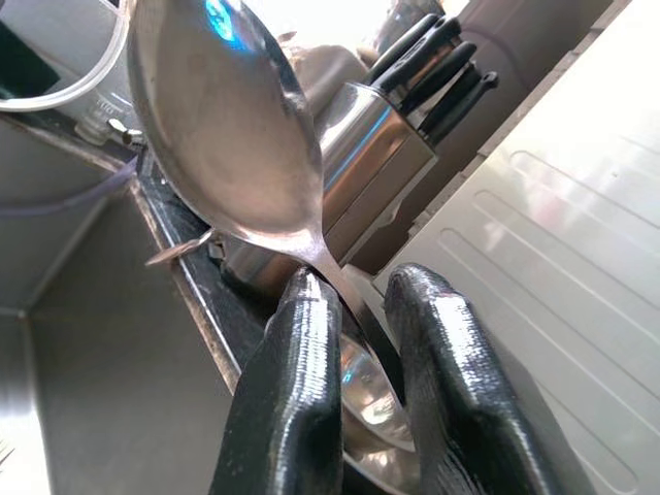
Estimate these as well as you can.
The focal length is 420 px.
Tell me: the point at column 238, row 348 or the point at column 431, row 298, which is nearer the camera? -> the point at column 431, row 298
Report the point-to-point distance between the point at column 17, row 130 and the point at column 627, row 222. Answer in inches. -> 29.3 inches
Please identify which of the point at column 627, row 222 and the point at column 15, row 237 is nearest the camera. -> the point at column 15, row 237
